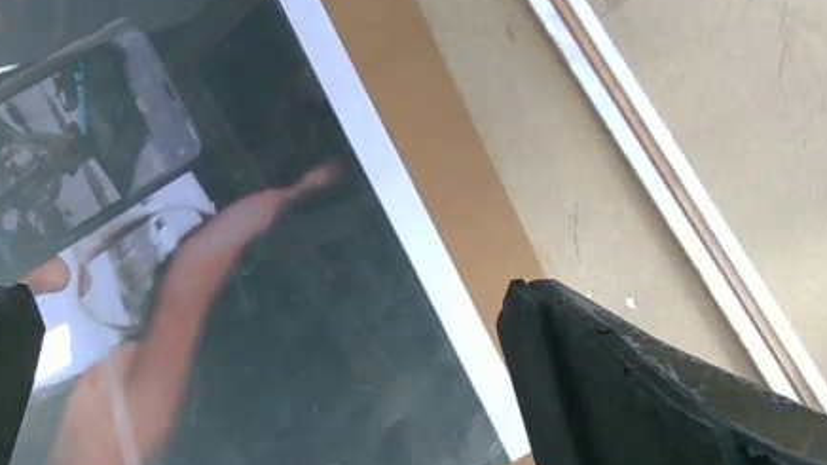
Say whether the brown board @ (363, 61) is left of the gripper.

no

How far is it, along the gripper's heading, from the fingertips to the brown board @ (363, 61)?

~19.5 cm

